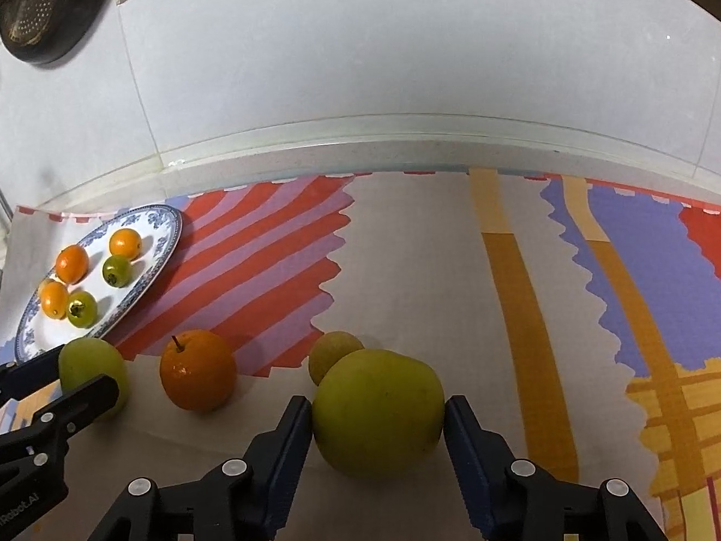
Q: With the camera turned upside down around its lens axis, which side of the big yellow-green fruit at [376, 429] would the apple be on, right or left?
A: Right
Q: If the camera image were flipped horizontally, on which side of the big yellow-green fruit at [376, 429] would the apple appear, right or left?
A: Right
